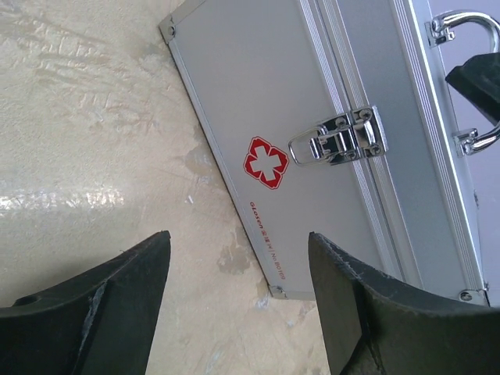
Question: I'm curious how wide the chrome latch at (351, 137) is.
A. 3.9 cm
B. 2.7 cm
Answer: B.

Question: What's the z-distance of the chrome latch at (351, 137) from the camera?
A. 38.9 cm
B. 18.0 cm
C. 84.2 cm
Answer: B.

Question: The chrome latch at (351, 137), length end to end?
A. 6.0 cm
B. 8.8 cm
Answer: A.

